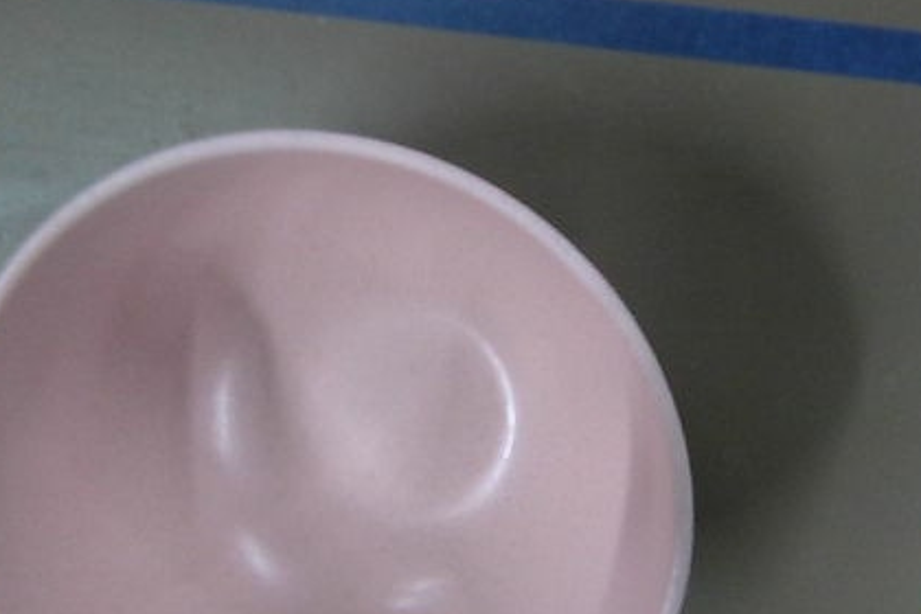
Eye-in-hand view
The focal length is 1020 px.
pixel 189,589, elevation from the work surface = 24 millimeters
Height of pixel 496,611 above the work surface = 15 millimeters
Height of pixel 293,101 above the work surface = 0 millimeters
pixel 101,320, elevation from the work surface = 34 millimeters
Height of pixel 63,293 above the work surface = 46 millimeters
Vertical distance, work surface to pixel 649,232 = 0 millimeters
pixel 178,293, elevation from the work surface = 21 millimeters
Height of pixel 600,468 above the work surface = 20 millimeters
